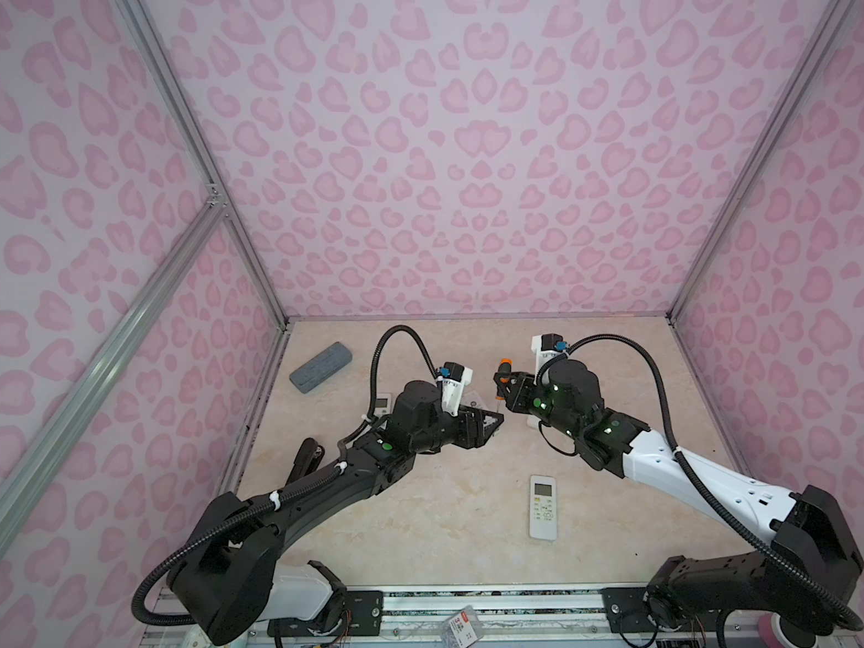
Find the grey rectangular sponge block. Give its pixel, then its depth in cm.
(313, 372), 106.9 cm
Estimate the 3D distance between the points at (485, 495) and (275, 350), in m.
0.74
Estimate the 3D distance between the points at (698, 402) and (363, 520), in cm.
85.5
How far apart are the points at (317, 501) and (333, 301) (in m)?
0.82
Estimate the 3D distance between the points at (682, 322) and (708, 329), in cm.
12.7
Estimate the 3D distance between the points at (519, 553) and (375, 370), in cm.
48.3
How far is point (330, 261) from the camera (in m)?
1.11
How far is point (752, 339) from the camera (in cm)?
97.4
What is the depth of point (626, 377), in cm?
109.6
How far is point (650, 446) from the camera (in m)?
0.55
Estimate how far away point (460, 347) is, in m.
1.16
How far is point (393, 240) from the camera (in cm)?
107.0
